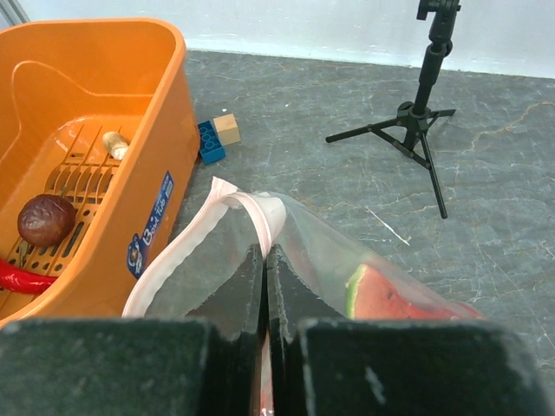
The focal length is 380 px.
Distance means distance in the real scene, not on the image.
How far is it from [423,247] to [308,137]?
8.65 inches

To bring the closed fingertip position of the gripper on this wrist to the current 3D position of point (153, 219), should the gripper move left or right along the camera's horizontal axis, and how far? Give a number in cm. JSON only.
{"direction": "left", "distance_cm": 11.9}

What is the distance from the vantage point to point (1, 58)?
1.510 ft

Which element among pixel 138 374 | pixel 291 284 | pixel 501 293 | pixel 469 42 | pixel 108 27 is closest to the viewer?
pixel 138 374

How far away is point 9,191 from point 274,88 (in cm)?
40.8

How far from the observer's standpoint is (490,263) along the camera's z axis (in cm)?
40.7

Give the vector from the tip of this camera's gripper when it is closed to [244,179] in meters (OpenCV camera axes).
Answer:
(-0.040, -0.055, 0.352)

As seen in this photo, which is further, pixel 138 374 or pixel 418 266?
pixel 418 266

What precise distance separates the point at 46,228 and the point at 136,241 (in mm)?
145

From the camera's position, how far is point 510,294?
0.39 meters

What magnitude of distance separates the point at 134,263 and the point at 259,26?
490 millimetres

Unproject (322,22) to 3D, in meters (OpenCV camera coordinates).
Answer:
(0.074, -0.306, 0.620)

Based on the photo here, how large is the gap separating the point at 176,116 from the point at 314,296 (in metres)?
0.35

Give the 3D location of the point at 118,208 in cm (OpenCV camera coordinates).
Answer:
(-12.6, 0.0, 29.5)

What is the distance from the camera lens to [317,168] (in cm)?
50.1

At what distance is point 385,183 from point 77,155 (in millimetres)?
426

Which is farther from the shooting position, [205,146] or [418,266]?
[205,146]

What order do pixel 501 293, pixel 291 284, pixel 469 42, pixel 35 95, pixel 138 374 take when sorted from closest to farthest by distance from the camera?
pixel 138 374 < pixel 291 284 < pixel 501 293 < pixel 35 95 < pixel 469 42

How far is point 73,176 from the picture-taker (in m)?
0.50

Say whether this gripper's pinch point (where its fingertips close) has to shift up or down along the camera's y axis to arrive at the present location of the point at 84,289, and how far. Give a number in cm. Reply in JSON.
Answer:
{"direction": "down", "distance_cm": 4.1}

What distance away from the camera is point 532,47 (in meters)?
0.56

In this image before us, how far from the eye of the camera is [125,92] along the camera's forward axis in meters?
0.53

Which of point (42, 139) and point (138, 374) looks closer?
point (138, 374)

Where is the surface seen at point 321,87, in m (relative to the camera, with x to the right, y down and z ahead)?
(0.069, -0.191, 0.596)

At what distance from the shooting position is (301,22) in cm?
62.8

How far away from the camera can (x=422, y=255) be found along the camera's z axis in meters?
0.42

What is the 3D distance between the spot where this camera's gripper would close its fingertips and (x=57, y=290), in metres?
0.17
